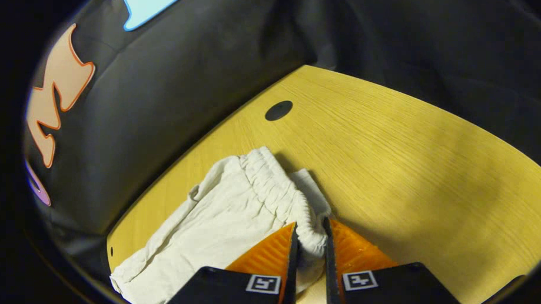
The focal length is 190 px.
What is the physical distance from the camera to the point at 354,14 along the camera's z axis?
40.3cm

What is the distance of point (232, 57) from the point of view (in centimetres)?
36.6

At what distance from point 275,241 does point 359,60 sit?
0.62 meters

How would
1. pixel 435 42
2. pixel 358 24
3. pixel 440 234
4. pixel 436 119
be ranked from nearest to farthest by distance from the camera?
pixel 440 234 → pixel 436 119 → pixel 435 42 → pixel 358 24

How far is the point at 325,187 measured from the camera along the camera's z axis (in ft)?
0.59

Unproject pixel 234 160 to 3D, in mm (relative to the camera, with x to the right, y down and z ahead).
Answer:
(-46, 13, 235)

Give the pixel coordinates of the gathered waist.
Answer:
(278, 193)

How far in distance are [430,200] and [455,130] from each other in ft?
0.32

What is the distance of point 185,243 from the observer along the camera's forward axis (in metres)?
0.20

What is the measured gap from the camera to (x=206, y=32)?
30.9 cm

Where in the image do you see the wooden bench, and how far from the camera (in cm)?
[419, 157], 13.8 cm

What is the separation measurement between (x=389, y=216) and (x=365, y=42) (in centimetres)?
61.1

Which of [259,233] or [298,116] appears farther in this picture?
[298,116]

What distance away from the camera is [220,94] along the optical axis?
410 mm

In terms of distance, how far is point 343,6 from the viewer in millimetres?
382

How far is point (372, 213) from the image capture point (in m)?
0.14

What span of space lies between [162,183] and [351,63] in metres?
0.67

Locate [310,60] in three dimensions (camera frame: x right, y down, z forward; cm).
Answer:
(10.0, -28.6, 45.5)

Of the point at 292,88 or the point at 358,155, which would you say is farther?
the point at 292,88
